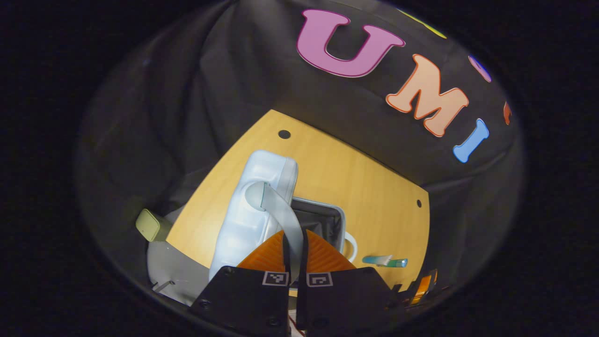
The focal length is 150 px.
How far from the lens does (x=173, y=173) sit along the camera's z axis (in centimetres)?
70.8

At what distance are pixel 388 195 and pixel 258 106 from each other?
30.73 inches

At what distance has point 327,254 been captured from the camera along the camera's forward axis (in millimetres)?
97

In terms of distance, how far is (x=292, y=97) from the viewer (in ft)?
1.814

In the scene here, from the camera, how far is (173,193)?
77.5 cm

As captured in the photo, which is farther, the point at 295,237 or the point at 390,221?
the point at 390,221

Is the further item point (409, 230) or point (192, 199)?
point (409, 230)

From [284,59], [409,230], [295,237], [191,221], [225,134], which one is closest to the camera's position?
[295,237]

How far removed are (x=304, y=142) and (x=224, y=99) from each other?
502 millimetres

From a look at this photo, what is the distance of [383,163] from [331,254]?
70.8 centimetres

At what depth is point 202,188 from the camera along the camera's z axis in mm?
386

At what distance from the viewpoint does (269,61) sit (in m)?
0.416

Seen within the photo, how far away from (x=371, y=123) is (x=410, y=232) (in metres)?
0.595

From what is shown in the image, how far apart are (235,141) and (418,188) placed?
1.214 m

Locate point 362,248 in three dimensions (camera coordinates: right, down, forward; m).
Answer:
(0.220, 0.308, 0.429)

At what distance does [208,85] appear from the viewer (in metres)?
0.530

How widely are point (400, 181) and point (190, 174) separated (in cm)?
132.2

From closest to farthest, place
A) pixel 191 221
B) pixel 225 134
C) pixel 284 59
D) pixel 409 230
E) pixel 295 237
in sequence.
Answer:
pixel 295 237 < pixel 191 221 < pixel 284 59 < pixel 409 230 < pixel 225 134

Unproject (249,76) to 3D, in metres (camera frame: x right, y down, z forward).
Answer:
(-0.220, -0.468, 0.501)

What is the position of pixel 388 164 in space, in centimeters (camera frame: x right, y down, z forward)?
(44.8, -3.9, 66.0)

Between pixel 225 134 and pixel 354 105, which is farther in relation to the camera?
pixel 225 134

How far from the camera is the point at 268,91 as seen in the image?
55.8cm

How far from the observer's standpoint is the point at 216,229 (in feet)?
1.123
